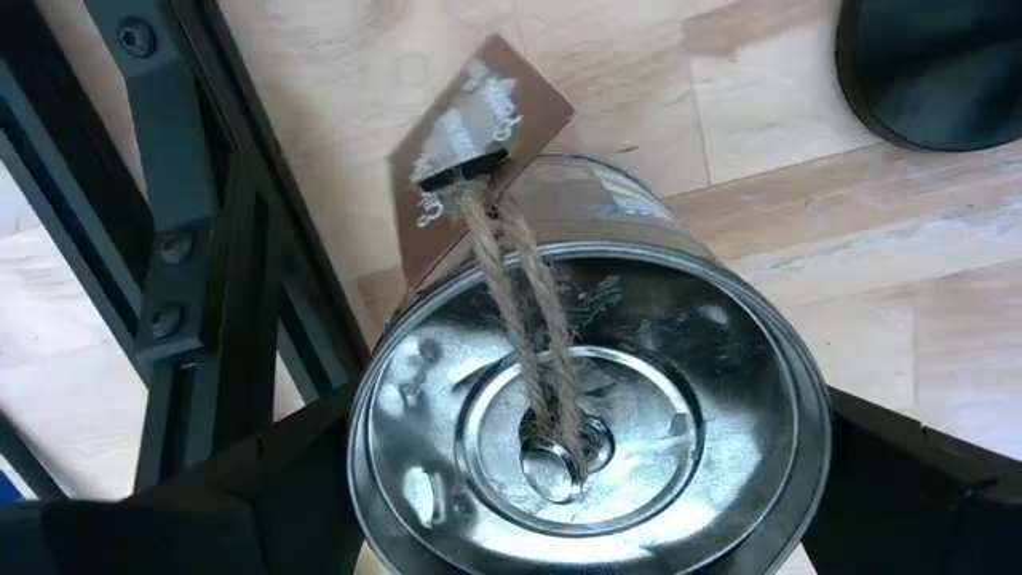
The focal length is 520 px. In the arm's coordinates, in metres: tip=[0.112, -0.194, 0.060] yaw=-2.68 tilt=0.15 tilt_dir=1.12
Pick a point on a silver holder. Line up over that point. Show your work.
Silver holder: at (590, 424)
Where the gripper would land: (562, 383)
Error right in the picture ≈ 0.005 m
Error up in the picture ≈ 0.013 m, ignoring height (the point only appears below the landing spot because of the viewpoint)
Picture right, in the arm's axes = (cos(yaw), sin(yaw)) = (cos(-2.68), sin(-2.68)) = (-0.895, -0.445)
Picture up, in the arm's axes = (-sin(yaw), cos(yaw)) = (0.445, -0.895)
Move = error right * picture right + error up * picture up = 0.005 * (-0.895, -0.445) + 0.013 * (0.445, -0.895) = (0.001, -0.014) m
Goal = tip + move = (0.112, -0.194) + (0.001, -0.014) = (0.113, -0.208) m
Distance to move = sqrt(0.001^2 + (-0.014)^2) = 0.014 m
Already lined up (within 0.02 m)? 0.014 < 0.02, so yes
